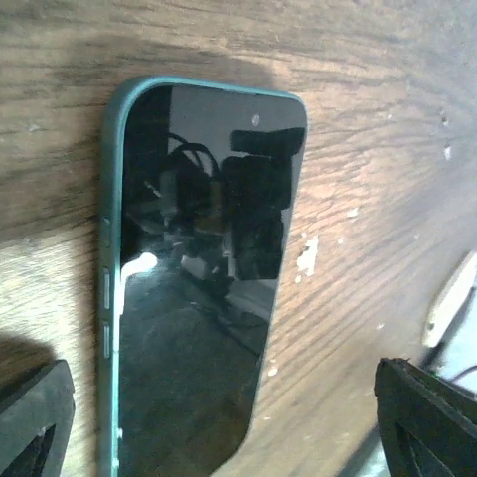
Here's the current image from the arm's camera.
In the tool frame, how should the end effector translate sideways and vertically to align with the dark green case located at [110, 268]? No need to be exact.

Left by 3cm, up by 3cm.

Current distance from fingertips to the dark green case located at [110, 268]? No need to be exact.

Approximately 4cm.

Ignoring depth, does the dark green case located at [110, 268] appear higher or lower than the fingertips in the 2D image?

Higher.

